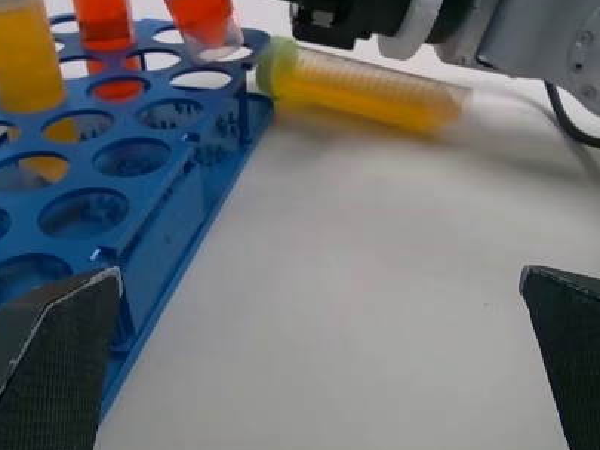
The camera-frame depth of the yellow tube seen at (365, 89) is 32 centimetres.
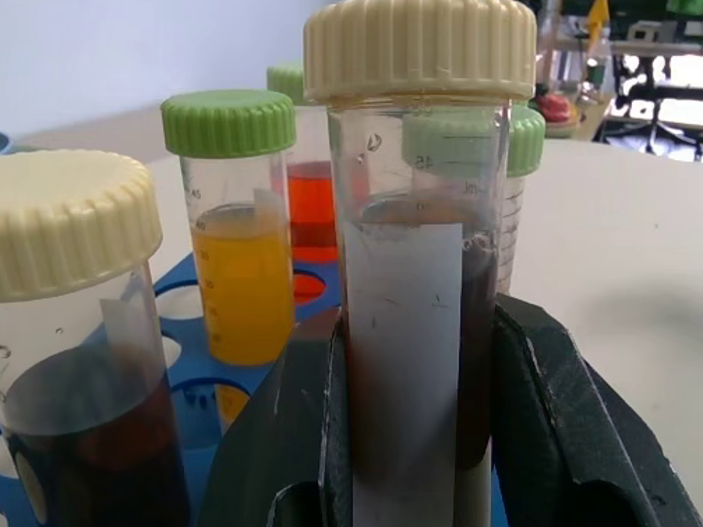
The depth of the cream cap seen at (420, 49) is 7 centimetres.
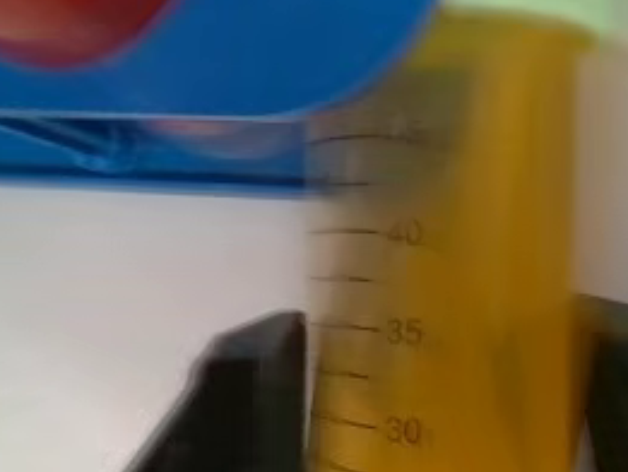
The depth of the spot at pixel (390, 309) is 9 centimetres.
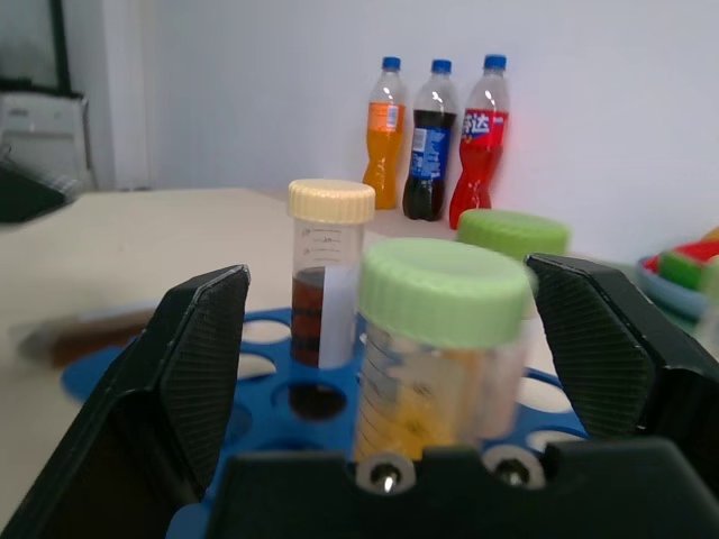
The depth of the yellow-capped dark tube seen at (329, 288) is 18 centimetres.
